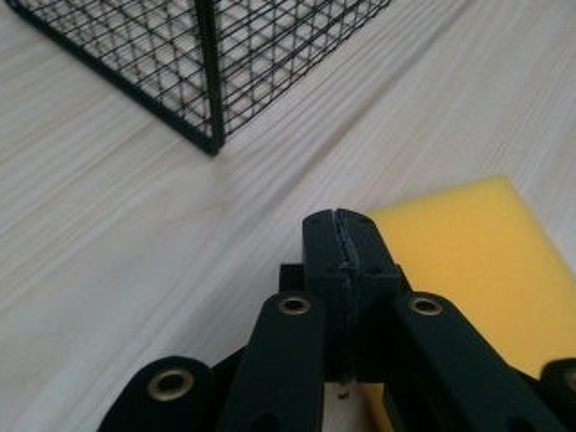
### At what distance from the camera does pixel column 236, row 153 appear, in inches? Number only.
6.7

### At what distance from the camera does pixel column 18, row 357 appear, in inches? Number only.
5.0

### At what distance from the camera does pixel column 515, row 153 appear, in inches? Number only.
7.0

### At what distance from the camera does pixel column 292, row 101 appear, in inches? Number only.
7.3

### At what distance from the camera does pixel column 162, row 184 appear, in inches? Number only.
6.3

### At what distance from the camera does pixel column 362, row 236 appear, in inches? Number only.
3.7

